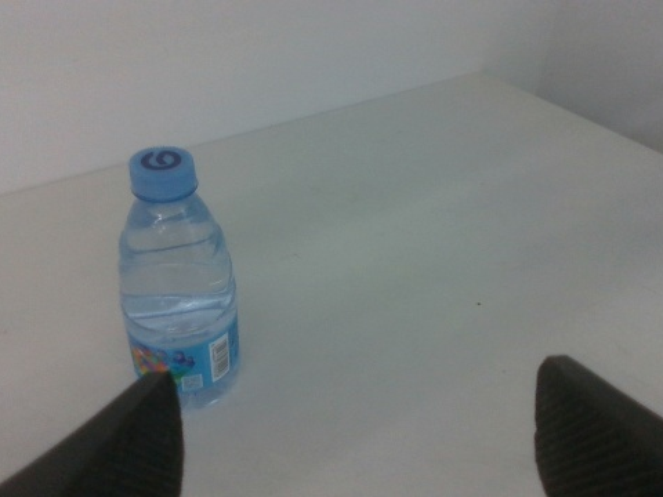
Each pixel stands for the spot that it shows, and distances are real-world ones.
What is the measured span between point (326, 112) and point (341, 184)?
164 millimetres

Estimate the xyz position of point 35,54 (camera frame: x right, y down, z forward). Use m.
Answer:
(-0.245, -0.161, 0.529)

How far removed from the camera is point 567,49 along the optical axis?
908 millimetres

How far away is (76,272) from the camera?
0.502 metres

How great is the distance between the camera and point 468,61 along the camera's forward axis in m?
0.851

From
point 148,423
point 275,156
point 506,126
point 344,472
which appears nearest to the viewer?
point 148,423

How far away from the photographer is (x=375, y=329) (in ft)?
1.507

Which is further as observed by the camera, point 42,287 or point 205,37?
point 205,37

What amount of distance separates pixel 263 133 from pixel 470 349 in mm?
377

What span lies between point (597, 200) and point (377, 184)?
0.714ft

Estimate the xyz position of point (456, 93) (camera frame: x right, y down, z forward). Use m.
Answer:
(0.165, -0.205, 0.822)

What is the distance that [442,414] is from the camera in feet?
1.302

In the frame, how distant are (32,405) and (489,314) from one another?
321 mm

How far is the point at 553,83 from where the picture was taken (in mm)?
948

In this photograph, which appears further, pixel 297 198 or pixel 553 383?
pixel 297 198

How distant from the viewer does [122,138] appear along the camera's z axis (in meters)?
0.617

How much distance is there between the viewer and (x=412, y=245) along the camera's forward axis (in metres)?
0.546

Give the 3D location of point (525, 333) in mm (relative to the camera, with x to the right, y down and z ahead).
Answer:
(144, 63, 459)

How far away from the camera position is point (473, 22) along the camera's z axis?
2.677 feet

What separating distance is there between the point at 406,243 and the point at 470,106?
31.5 cm

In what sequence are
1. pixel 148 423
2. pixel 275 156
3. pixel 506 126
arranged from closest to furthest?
pixel 148 423
pixel 275 156
pixel 506 126

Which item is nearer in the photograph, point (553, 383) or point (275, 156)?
point (553, 383)

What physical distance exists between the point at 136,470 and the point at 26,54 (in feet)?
1.705
